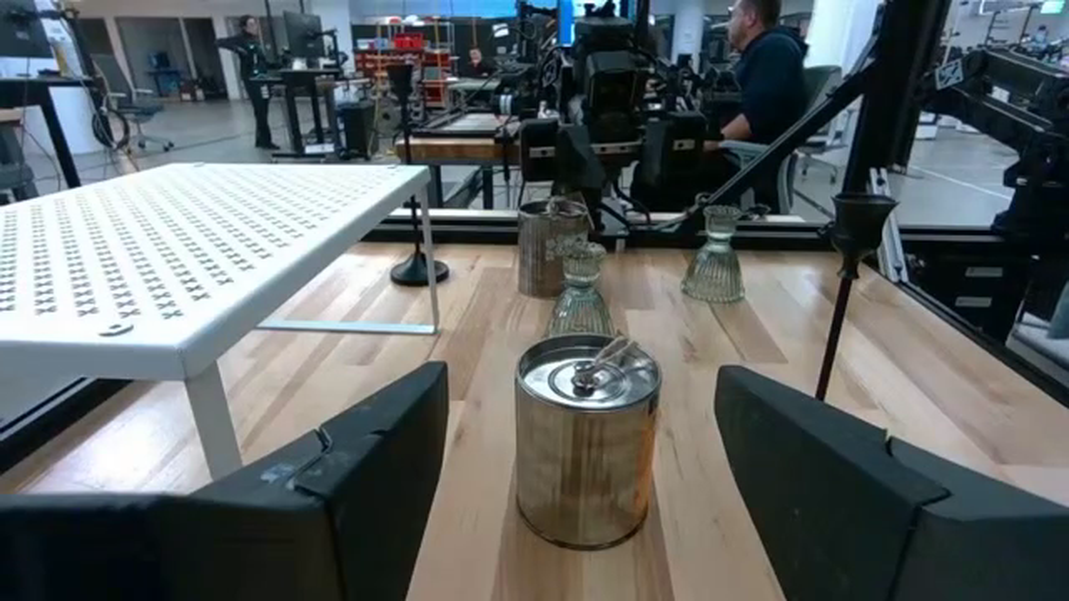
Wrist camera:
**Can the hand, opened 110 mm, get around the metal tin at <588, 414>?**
Yes

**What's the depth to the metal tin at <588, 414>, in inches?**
Approximately 10.1 in.

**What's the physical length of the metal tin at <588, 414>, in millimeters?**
Roughly 112 mm.

